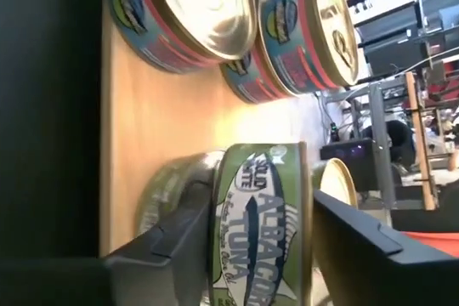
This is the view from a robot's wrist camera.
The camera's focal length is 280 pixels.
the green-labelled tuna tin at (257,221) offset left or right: left 0.4 cm
